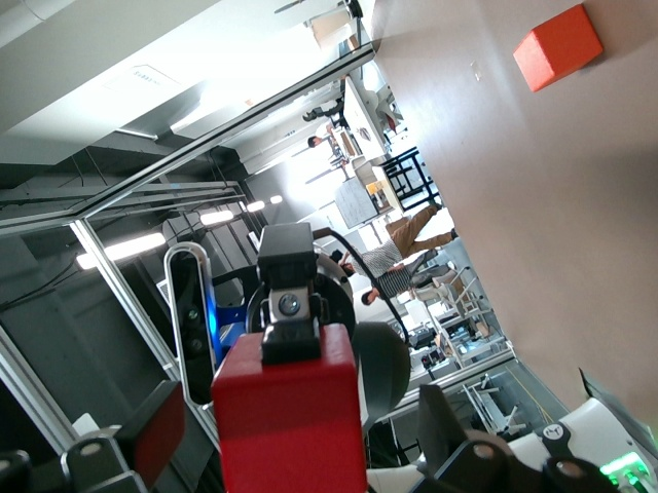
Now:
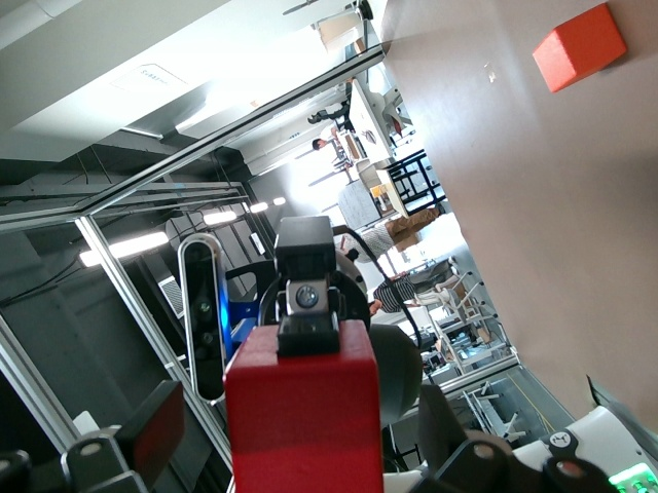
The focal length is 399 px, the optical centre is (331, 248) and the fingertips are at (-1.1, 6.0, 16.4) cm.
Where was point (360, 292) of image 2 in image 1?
[344, 293]
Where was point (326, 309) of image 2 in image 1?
[308, 316]
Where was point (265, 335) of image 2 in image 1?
[250, 343]
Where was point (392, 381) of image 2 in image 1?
[381, 379]
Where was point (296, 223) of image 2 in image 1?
[278, 231]
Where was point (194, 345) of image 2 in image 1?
[184, 352]
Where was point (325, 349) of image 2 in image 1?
[307, 356]
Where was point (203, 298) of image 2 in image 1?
[191, 305]
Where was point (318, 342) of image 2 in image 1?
[300, 349]
